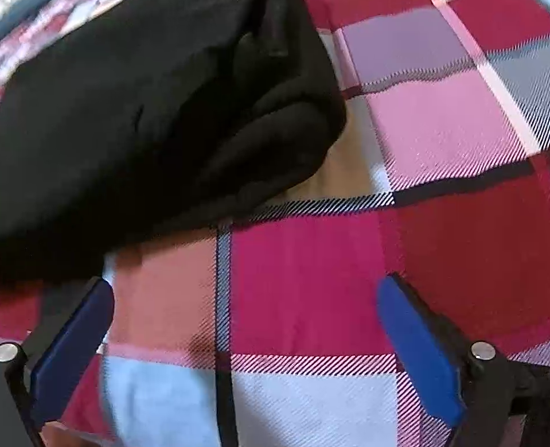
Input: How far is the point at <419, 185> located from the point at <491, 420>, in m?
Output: ~0.091 metres.
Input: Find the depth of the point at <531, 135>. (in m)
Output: ~0.113 metres.
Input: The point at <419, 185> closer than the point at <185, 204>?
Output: Yes.
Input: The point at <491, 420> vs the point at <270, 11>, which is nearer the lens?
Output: The point at <491, 420>.
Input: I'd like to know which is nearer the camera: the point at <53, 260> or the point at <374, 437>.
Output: The point at <374, 437>.
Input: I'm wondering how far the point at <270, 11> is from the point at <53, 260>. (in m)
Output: ~0.174 metres.
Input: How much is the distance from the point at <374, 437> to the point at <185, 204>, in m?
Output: ~0.117 metres.
